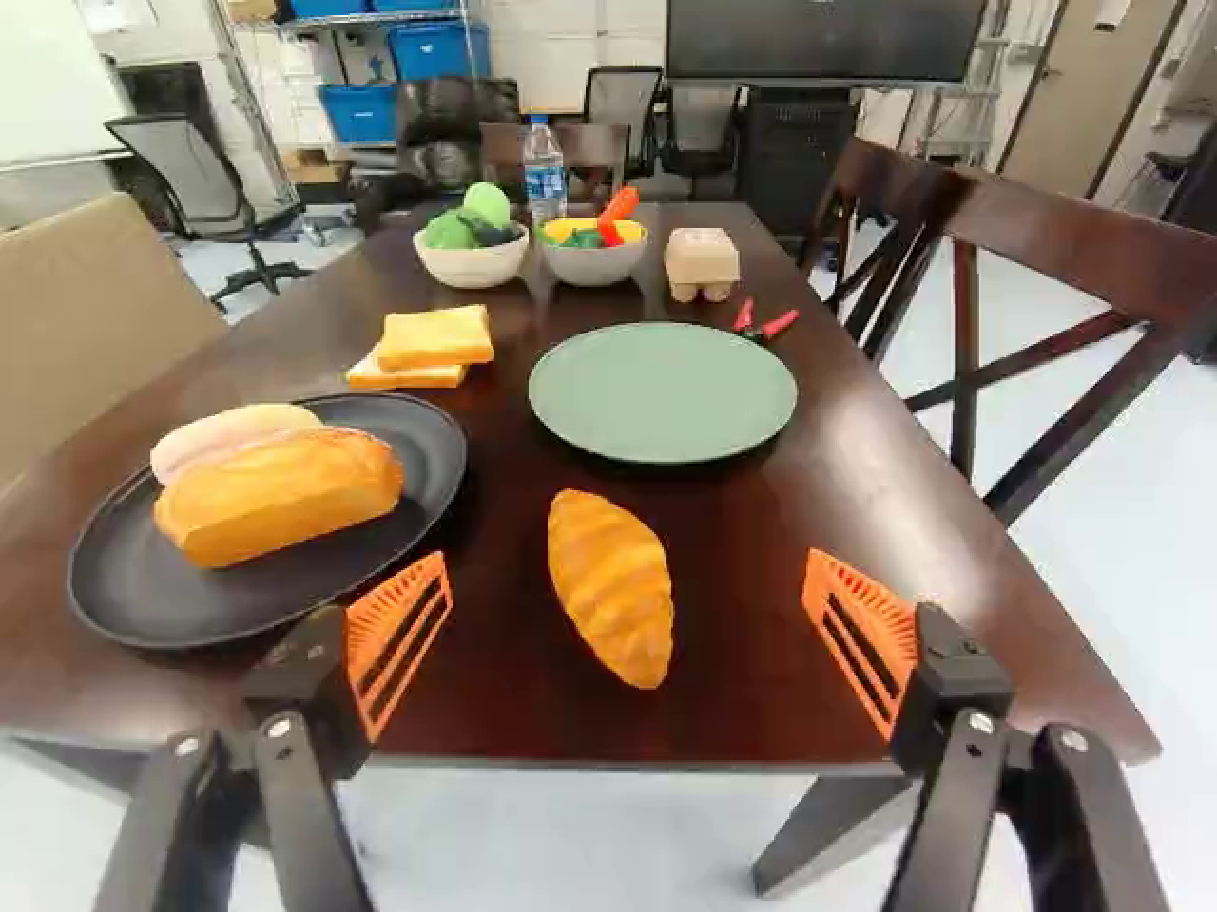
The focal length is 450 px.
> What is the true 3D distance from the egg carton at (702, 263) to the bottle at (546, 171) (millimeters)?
278 mm
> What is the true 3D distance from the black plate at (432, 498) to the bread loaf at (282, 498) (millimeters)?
90 mm
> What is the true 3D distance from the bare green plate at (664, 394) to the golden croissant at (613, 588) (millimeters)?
257 mm
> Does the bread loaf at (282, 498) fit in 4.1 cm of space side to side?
no
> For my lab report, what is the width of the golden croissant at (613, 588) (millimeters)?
65 mm
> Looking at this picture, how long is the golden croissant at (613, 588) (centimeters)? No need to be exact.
10 cm
